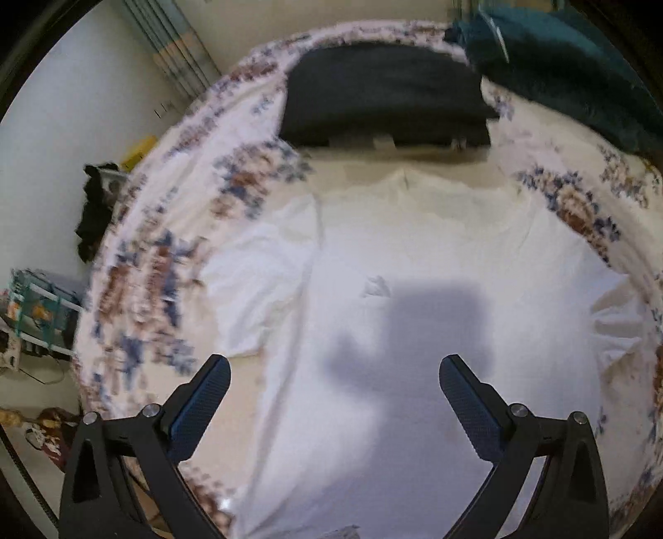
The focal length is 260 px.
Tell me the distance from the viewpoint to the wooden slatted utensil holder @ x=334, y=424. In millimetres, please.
I can't find the wooden slatted utensil holder in this picture.
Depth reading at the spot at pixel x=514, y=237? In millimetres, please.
273 mm
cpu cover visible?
No
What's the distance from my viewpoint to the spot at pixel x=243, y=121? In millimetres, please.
493 mm
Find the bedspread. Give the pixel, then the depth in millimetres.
x=166, y=257, 379 mm
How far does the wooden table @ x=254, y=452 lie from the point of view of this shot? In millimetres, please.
I don't see a wooden table.
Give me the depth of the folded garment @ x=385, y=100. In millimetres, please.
258 mm
